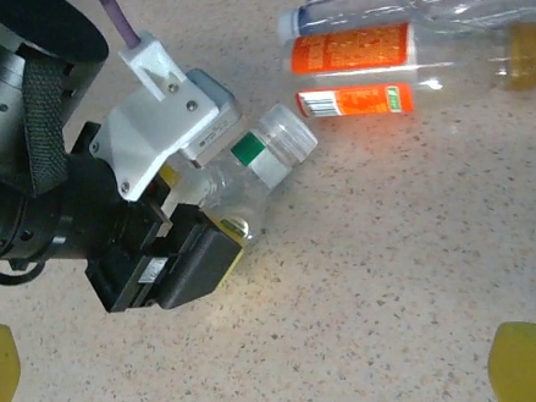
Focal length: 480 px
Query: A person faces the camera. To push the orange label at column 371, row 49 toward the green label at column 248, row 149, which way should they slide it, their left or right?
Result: right
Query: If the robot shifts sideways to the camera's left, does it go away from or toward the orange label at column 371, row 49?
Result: away from
